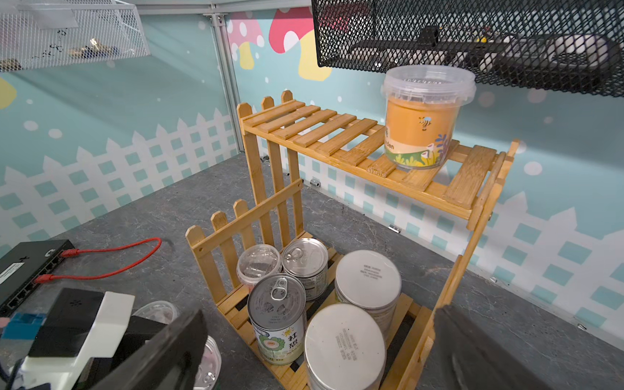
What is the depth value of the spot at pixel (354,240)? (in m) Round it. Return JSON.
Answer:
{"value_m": 0.54}
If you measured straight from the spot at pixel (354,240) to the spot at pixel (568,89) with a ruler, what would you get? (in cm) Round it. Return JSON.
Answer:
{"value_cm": 40}
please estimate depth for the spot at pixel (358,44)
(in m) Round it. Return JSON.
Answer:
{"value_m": 0.34}
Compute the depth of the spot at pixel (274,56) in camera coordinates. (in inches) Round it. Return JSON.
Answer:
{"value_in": 25}
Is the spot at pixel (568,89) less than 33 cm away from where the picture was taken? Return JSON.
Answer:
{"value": true}
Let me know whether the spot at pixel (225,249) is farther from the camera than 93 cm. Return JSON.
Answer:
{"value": false}
